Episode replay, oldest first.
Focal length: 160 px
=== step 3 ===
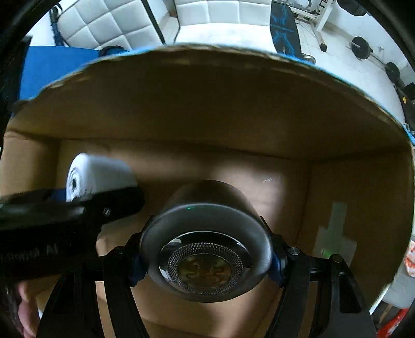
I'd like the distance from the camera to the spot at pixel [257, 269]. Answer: 2.8 inches from the camera.
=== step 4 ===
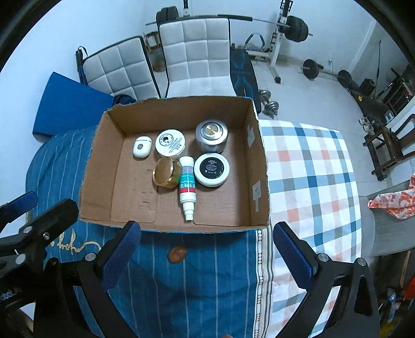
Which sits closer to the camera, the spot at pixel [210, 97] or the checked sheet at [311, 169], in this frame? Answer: It's the spot at pixel [210, 97].
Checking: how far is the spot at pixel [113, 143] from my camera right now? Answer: Maybe 13.7 inches.
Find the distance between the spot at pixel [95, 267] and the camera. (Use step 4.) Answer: Estimated at 2.2 inches.
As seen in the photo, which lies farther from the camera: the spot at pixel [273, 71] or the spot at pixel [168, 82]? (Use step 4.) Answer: I'd go with the spot at pixel [273, 71].
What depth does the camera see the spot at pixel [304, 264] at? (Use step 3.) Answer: Somewhere near 2.3 inches.
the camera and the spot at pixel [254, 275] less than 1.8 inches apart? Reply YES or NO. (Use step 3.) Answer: NO
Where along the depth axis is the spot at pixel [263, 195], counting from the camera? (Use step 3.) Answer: Its depth is about 5.2 inches.
